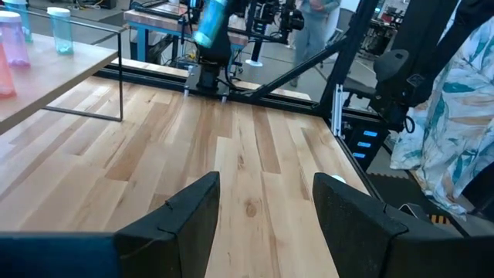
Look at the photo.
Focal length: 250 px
how far r the fingers from the pink bottle @ (19,52)
Tell me briefly.
Answer:
It's 39.5cm.
